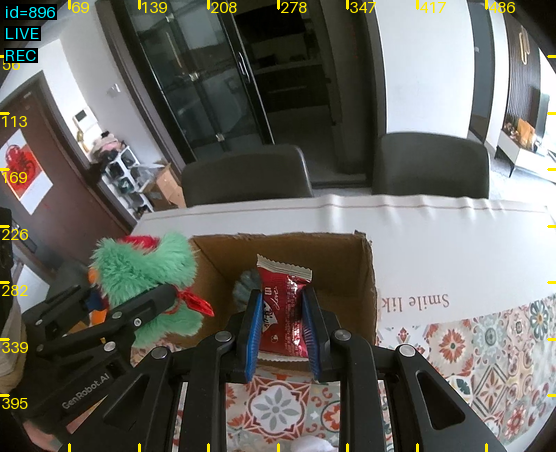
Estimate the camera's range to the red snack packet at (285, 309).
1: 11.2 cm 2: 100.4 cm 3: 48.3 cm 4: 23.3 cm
1

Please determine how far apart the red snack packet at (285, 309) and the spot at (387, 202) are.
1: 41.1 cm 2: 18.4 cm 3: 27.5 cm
1

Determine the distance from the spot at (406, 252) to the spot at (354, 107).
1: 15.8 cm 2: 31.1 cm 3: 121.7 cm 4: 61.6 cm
3

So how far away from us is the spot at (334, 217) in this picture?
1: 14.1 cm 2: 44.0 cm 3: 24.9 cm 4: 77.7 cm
2

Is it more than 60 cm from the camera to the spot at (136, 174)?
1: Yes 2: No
1

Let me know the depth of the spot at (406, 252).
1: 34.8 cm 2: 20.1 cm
1

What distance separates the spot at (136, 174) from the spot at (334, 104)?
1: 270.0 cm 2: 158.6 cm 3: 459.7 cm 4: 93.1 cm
2

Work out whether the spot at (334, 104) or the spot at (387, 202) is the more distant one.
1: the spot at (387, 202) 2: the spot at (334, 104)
2

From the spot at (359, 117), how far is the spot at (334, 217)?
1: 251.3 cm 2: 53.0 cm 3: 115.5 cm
3

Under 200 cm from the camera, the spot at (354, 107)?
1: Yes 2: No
1

